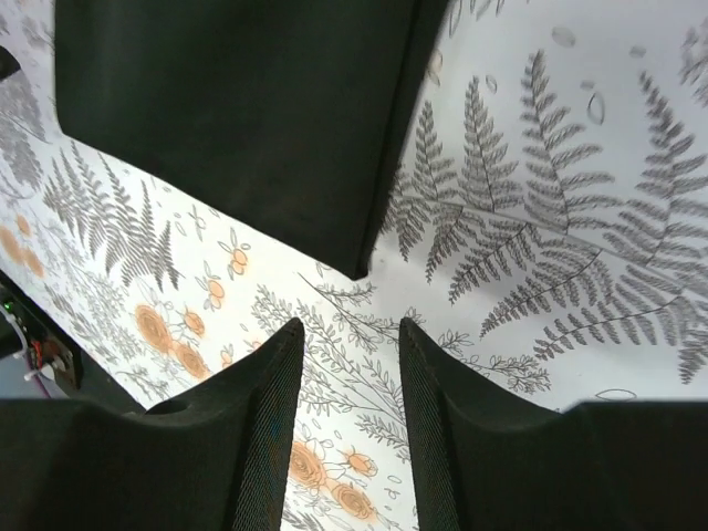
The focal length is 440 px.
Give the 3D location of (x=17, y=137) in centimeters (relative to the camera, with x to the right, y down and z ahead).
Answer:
(-25.3, -10.0, 32.2)

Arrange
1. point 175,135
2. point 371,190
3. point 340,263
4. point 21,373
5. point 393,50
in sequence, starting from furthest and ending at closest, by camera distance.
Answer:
point 21,373
point 175,135
point 340,263
point 371,190
point 393,50

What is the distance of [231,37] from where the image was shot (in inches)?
6.95

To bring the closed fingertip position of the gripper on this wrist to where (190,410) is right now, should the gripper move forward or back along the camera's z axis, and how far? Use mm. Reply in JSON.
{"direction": "back", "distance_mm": 78}

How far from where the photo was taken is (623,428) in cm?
3.3

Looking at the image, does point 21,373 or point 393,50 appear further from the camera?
point 21,373

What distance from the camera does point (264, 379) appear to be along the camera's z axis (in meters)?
0.091

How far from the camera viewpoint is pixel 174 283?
284 mm

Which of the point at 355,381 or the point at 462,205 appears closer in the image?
the point at 462,205

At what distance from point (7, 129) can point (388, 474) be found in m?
0.368

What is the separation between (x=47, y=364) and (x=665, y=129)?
58.7 centimetres

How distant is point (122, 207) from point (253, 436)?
0.253 m

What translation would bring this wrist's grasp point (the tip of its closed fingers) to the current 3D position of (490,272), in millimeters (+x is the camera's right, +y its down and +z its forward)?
(52, -18, 13)

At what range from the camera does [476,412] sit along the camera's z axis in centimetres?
7.1

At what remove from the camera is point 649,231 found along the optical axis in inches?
5.10

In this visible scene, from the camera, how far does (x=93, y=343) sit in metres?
0.399

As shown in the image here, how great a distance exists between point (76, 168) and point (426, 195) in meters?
0.256

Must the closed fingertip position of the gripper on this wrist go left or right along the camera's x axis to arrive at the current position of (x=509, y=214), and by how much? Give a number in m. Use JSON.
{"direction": "right", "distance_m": 0.055}

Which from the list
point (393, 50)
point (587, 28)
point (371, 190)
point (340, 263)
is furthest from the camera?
point (340, 263)

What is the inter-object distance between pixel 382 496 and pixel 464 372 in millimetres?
192

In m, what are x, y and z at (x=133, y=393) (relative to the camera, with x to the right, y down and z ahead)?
(-0.202, 0.112, 0.394)

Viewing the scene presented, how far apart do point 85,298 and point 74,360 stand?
0.111 meters

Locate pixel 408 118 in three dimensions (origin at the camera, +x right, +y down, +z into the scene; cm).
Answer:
(2.0, -5.4, 15.6)

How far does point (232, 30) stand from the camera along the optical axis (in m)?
0.175

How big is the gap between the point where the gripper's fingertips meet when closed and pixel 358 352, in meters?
0.071

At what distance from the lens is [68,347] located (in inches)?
16.97

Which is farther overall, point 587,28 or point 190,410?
point 587,28
